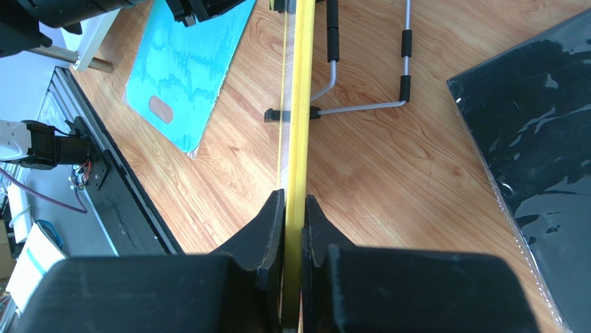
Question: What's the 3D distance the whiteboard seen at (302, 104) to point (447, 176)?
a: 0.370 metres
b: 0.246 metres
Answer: b: 0.246 metres

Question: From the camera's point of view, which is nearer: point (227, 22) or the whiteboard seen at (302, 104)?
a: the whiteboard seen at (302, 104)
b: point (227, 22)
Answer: a: the whiteboard seen at (302, 104)

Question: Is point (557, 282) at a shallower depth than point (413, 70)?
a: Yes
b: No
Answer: a: Yes

